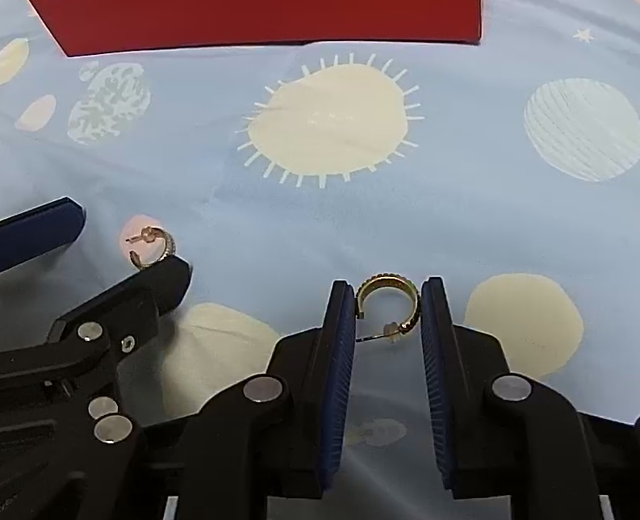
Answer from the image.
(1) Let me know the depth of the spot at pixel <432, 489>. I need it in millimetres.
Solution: 121 mm.
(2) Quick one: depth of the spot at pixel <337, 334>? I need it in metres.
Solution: 0.102 m.
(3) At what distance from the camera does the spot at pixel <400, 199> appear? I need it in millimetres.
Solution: 163 mm.
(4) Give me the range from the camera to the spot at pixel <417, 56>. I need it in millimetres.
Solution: 187 mm.
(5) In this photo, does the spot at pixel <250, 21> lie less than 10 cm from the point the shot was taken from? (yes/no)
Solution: No.
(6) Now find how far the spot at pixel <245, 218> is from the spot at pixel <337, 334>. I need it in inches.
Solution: 3.3 in.
